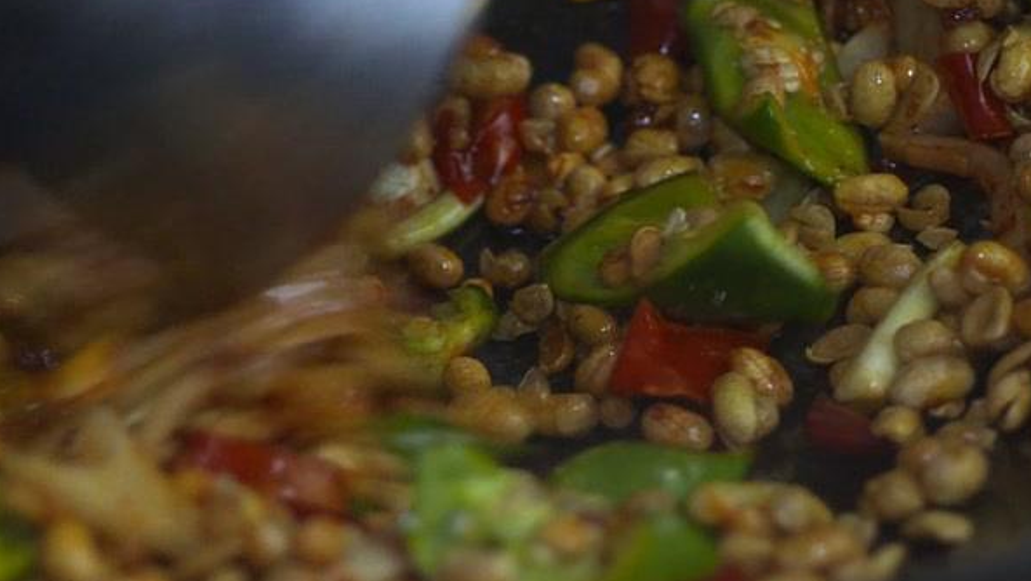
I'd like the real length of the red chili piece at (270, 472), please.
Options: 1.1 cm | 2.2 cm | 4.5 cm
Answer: 2.2 cm
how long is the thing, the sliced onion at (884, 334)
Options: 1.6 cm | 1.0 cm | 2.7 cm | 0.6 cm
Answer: 2.7 cm
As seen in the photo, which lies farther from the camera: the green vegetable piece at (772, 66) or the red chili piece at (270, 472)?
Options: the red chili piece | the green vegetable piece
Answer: the green vegetable piece
